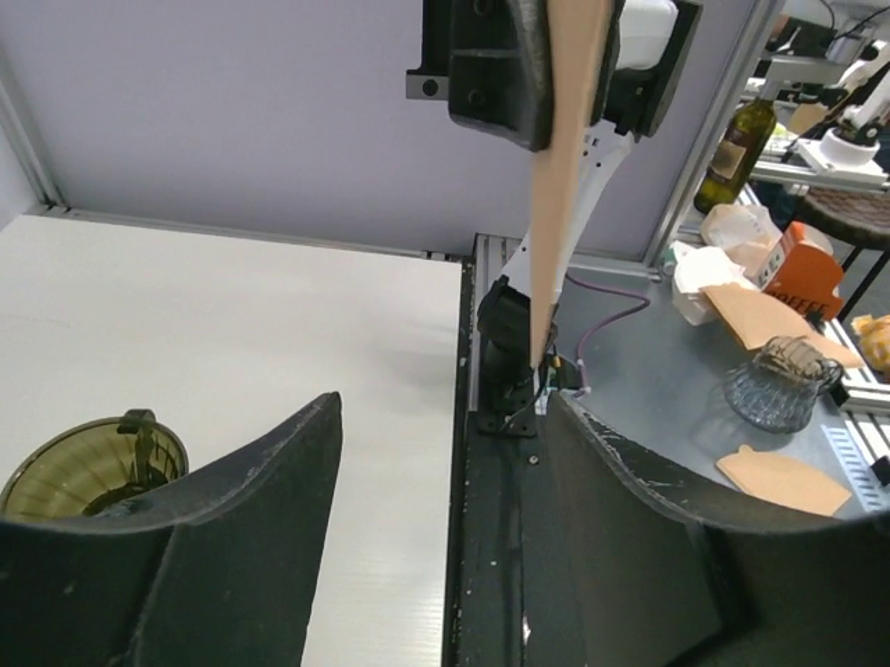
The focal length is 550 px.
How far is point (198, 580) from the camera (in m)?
0.066
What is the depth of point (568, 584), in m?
0.524
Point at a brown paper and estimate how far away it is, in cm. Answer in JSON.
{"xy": [768, 475], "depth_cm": 63.7}
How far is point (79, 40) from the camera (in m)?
0.747
